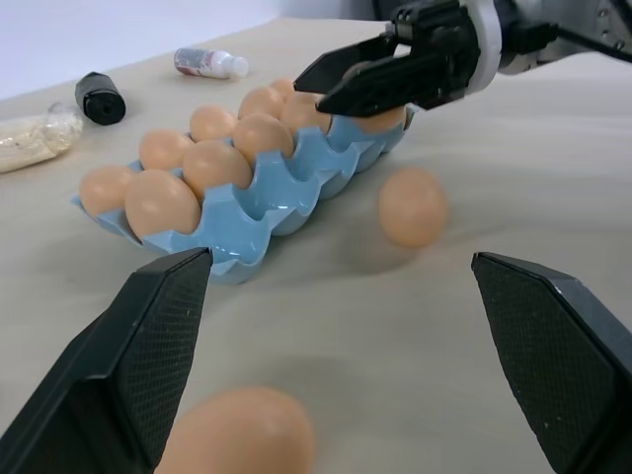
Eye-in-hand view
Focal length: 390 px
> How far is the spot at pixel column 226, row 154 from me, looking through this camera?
23.9 centimeters.
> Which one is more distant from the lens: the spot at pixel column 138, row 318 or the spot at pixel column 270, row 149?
The spot at pixel column 270, row 149.
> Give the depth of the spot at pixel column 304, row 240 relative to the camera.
24.8 centimeters.
